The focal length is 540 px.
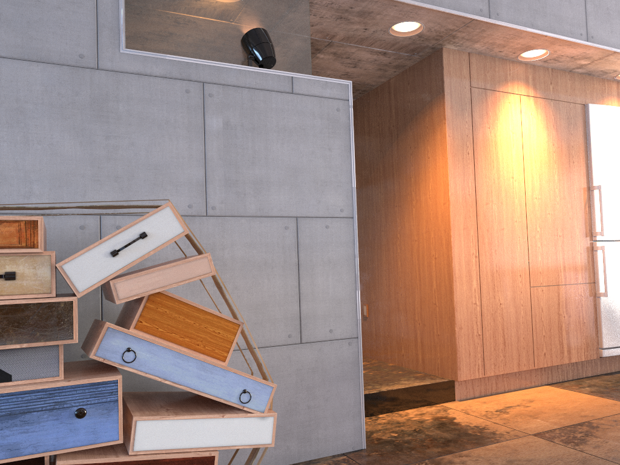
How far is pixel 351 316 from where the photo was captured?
309 centimetres

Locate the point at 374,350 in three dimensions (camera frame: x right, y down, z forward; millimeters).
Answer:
(396, 1006, 5085)

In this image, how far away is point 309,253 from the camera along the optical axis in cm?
299

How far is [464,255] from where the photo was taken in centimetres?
412

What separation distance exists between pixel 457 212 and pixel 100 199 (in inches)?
102

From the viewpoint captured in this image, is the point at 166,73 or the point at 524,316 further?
the point at 524,316

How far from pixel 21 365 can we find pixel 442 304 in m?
3.06

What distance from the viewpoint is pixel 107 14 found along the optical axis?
8.47 ft

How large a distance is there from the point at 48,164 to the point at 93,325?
811mm

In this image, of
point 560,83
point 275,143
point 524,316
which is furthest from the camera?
point 560,83

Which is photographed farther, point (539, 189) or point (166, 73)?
point (539, 189)

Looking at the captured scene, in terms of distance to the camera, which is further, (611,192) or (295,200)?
(611,192)

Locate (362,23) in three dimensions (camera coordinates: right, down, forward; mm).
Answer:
(206, -1517, 3682)

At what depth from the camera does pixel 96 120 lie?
2.53 metres

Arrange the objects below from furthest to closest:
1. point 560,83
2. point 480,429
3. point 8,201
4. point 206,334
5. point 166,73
1. point 560,83
2. point 480,429
3. point 166,73
4. point 8,201
5. point 206,334

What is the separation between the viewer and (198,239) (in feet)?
8.92

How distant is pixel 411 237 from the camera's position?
453 centimetres

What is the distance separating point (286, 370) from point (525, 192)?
2667 mm

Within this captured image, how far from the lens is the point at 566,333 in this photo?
458 cm

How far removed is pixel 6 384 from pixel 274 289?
139cm

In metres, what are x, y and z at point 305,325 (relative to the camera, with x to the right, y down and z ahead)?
(-0.15, 0.45, 2.96)

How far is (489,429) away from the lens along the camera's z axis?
334 cm

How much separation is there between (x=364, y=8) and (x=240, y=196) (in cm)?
158
